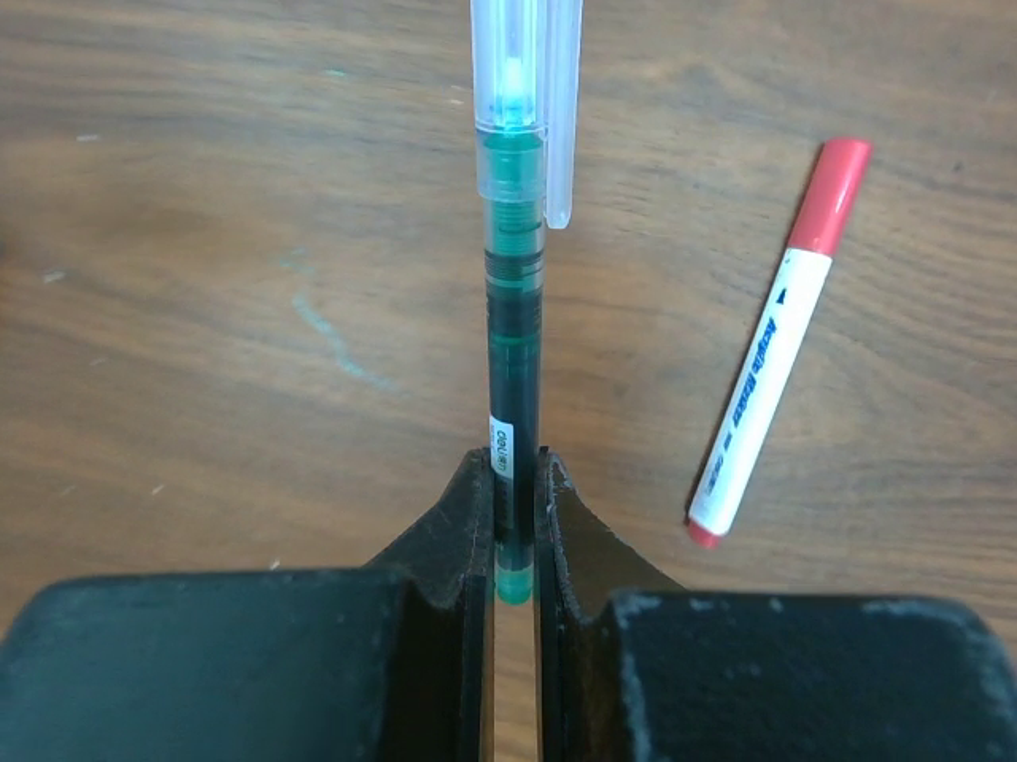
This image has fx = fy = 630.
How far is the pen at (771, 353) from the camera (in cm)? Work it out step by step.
Actual size ~ 12.2 cm
Opposite edges: (702, 543), (851, 138)
Apparent size = sqrt((851 - 702)**2 + (543 - 138)**2) = 432 px
Distance from the camera = focal length * actual size / apparent size = 630 * 12.2 / 432 = 17.8 cm
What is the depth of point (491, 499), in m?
0.12
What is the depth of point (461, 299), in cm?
19.2
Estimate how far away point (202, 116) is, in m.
0.19
